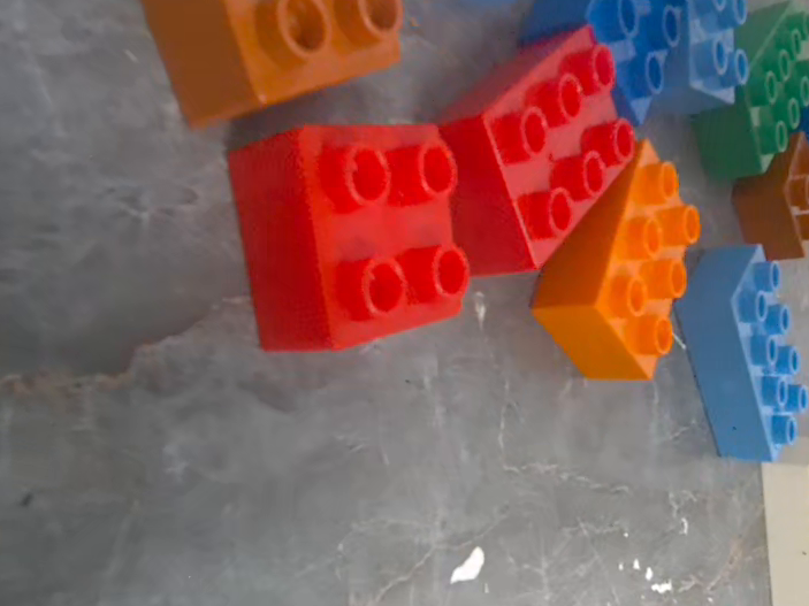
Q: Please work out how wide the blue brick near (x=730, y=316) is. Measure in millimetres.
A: 30
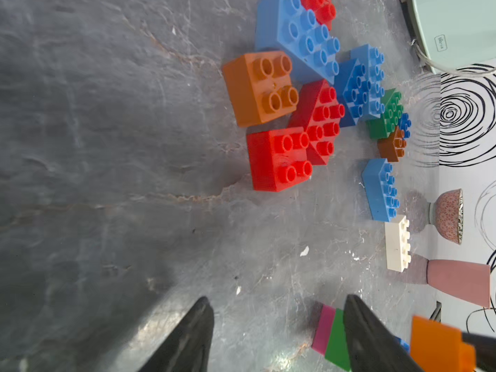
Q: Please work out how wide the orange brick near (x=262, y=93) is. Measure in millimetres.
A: 36
